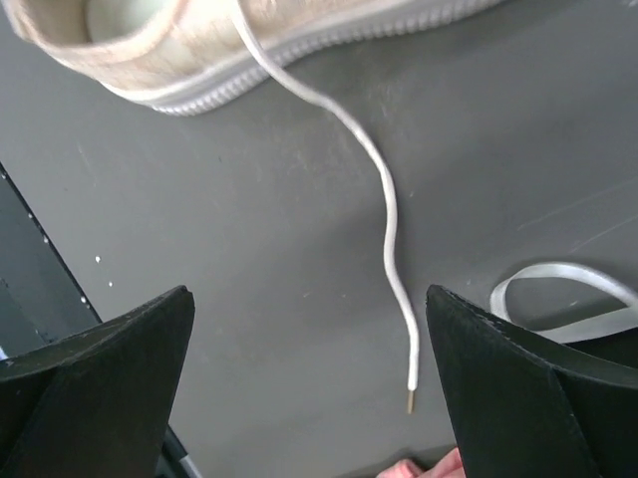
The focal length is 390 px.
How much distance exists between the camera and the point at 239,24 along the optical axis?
0.147 meters

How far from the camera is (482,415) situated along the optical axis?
0.328 ft

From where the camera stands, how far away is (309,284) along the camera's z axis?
244 mm

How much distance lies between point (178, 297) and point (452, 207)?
0.475 feet

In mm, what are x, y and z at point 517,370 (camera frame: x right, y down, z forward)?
(43, 28, 83)

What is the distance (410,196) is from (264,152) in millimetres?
88

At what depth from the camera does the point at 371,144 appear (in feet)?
0.682

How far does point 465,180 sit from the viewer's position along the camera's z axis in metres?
0.201

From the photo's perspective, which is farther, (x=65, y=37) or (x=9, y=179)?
(x=9, y=179)

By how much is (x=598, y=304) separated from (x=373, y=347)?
0.123m

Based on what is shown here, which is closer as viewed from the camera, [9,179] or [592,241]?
[592,241]

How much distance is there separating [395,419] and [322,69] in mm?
218

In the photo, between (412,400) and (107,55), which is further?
(412,400)

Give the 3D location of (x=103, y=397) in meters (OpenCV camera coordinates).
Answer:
(-0.047, 0.034, 0.085)

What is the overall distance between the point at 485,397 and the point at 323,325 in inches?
6.17

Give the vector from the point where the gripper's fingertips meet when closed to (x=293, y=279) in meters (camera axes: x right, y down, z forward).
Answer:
(-0.012, 0.003, 0.097)

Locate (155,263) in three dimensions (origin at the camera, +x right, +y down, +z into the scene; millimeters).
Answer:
(-116, 15, 275)

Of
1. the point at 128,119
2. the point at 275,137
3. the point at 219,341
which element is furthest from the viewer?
the point at 219,341

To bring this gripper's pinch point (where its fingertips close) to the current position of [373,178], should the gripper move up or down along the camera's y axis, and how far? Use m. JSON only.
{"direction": "up", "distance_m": 0.055}

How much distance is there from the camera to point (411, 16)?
0.168 meters

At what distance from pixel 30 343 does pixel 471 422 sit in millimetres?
366

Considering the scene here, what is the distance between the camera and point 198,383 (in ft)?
0.964

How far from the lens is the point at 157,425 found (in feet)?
0.375

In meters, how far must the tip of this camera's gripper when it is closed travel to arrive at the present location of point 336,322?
0.102

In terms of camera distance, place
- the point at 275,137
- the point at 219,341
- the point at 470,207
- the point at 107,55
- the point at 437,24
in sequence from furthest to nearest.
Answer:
the point at 219,341 > the point at 275,137 > the point at 470,207 > the point at 437,24 > the point at 107,55

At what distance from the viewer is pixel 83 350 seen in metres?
0.085

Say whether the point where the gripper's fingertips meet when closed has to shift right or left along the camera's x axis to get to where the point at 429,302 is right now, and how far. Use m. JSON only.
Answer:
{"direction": "right", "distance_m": 0.046}
